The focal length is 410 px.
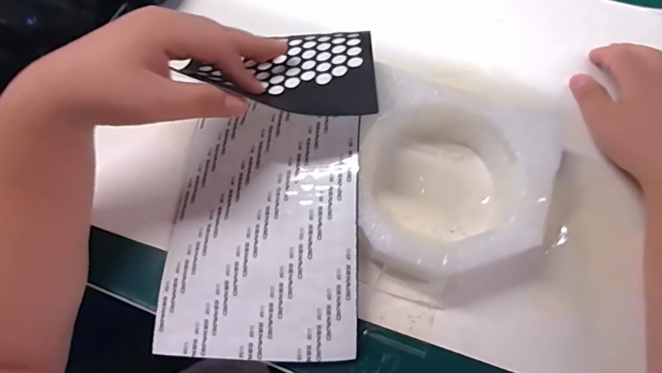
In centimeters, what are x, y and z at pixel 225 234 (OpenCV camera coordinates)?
(-7.3, 3.3, 28.5)

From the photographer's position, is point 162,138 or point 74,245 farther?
point 162,138

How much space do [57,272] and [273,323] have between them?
0.14 meters

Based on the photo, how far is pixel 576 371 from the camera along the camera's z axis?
0.27 meters

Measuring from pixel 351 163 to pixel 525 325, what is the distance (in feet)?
0.53

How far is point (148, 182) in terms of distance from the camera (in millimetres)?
317

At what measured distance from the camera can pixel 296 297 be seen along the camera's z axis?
266 mm

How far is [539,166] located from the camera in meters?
0.28

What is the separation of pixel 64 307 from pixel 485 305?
28.2 centimetres

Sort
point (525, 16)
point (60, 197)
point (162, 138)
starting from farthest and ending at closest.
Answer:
point (525, 16), point (162, 138), point (60, 197)

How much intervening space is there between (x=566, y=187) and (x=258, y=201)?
0.23 metres

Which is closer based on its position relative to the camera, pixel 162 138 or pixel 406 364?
pixel 406 364

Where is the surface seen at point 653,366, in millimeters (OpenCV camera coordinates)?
(199, 111, 256)

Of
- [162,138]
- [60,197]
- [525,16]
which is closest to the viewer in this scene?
[60,197]

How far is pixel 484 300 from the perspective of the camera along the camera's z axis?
0.937 ft

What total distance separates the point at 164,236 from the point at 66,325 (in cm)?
8.3

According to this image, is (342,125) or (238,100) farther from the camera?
(342,125)

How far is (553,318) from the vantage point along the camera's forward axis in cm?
28.6

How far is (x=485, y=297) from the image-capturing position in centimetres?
28.6

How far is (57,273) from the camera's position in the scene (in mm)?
267

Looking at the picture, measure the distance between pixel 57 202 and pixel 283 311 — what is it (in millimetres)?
152

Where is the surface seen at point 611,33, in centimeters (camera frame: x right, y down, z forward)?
(25.2, -13.8, 36.4)

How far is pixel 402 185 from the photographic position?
0.32m
